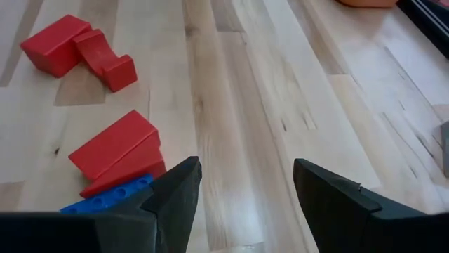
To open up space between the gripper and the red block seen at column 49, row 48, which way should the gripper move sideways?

right

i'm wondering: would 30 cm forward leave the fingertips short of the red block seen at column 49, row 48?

nope

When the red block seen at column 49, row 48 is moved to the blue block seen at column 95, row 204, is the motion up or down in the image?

down

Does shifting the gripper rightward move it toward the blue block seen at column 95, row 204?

nope

